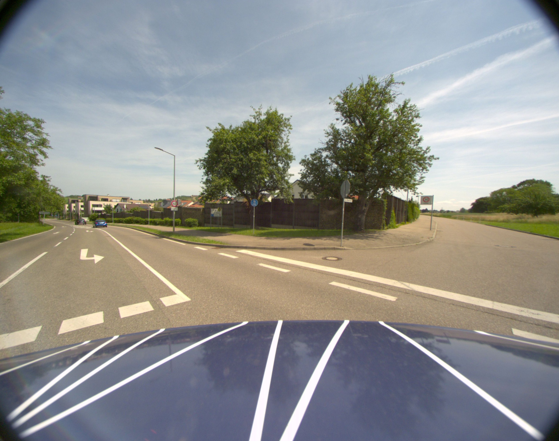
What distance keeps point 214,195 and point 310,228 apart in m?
10.4

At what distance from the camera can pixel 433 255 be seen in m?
9.46

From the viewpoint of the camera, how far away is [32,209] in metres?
44.3

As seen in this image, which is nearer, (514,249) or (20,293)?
(20,293)

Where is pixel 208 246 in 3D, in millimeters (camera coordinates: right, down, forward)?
(-4194, 1404, 11458)

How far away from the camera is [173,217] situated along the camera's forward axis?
37.0 metres

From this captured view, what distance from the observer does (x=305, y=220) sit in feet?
70.2

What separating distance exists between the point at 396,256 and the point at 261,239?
811cm

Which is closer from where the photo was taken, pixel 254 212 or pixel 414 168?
pixel 414 168

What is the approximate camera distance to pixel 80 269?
6.60 m

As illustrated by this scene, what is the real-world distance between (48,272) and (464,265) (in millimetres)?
14381

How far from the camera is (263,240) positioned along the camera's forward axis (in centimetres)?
1342

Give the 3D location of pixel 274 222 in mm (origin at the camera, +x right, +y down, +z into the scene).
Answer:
(-682, 18, 23381)

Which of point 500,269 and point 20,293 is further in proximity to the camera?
point 500,269

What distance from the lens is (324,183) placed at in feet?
45.8

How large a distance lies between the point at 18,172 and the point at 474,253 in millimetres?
27972

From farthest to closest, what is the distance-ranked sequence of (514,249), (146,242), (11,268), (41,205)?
(41,205) > (146,242) > (514,249) > (11,268)

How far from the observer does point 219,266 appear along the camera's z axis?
23.5 feet

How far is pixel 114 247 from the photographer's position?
11870 mm

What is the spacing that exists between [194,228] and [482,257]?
26.7 meters

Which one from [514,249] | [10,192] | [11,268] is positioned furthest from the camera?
[10,192]

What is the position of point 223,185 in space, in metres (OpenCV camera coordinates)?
(-4.53, -2.94, 15.68)

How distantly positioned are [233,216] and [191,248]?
15379 millimetres
